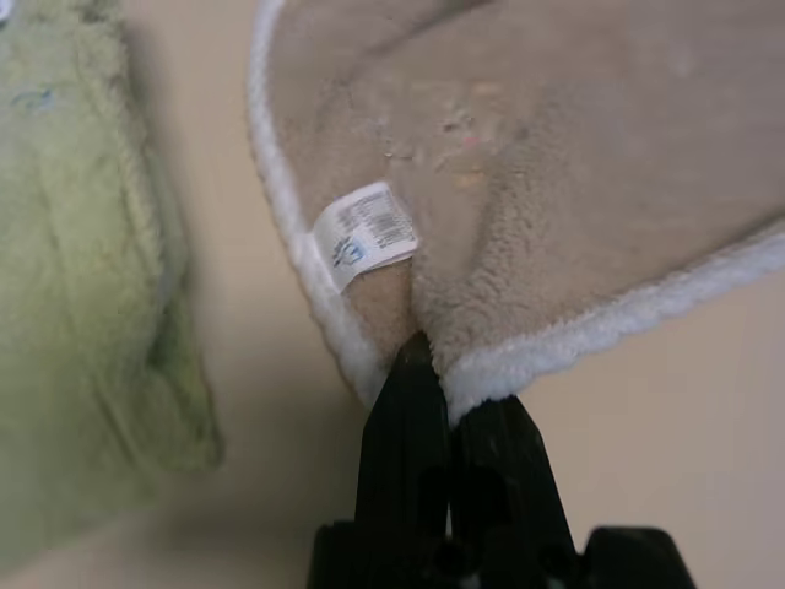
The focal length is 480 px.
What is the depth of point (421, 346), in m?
0.103
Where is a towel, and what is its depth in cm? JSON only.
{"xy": [64, 420], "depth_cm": 8.9}
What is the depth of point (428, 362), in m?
0.097
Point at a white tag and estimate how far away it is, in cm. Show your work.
Location: (363, 233)
Edges: (321, 253), (403, 213)
Size in pixels = sqrt((403 - 321)**2 + (253 - 213)**2) = 91 px
Actual size ~ 2.4 cm
Distance from the camera = focal length * actual size / size in pixels = 480 * 2.4 / 91 = 12.7 cm
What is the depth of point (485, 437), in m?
0.079
